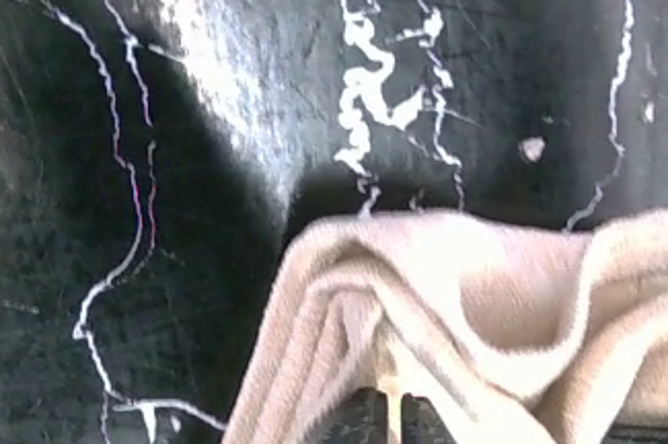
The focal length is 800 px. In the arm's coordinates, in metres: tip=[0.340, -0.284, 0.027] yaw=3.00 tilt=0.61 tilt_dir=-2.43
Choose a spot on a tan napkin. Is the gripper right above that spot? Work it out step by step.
Tan napkin: at (537, 336)
Spot straight below the gripper: (395, 411)
Offset right in the image ≈ 0.027 m
Offset up in the image ≈ 0.013 m
Image right, in the arm's axes = (cos(yaw), sin(yaw)) = (cos(3.00), sin(3.00)) = (-0.990, 0.141)
Image up, in the arm's axes = (-sin(yaw), cos(yaw)) = (-0.141, -0.990)
Move = offset right × image right + offset up × image up = 0.027 × (-0.990, 0.141) + 0.013 × (-0.141, -0.990) = (-0.029, -0.009) m
Goal = tip + move = (0.340, -0.284) + (-0.029, -0.009) = (0.311, -0.293) m
Distance to move = √((-0.029)² + (-0.009)²) = 0.030 m
Lined up (within 0.02 m)? 0.030 ≥ 0.02, so no
